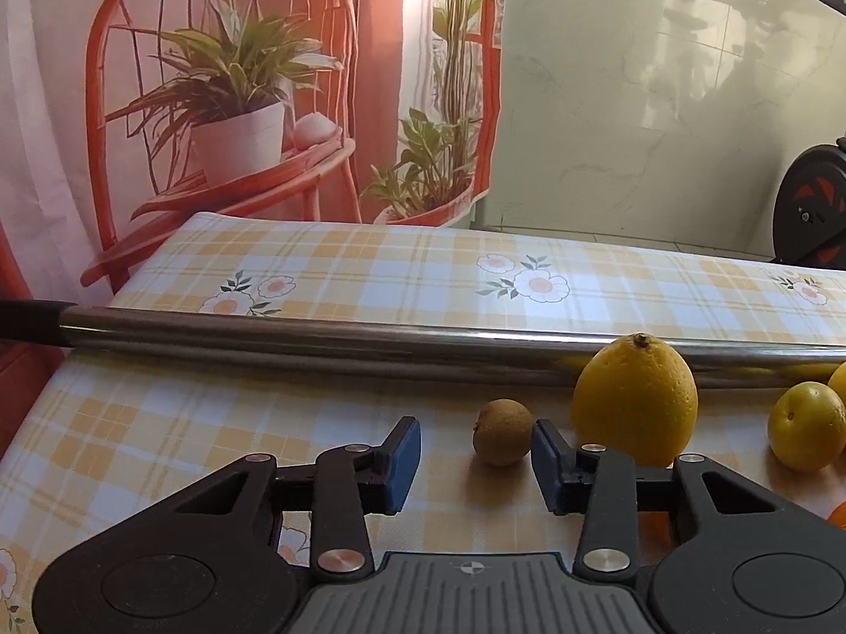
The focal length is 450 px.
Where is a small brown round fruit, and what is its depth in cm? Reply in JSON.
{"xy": [503, 433], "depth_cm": 17.8}
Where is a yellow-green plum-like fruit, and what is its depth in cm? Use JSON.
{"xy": [807, 427], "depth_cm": 16.8}
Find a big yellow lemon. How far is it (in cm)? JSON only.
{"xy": [636, 400], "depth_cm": 16.0}
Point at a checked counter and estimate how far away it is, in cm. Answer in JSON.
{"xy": [181, 427], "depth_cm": 18.6}
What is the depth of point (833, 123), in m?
1.059
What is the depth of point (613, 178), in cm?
125.3
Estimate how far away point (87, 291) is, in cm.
34.5
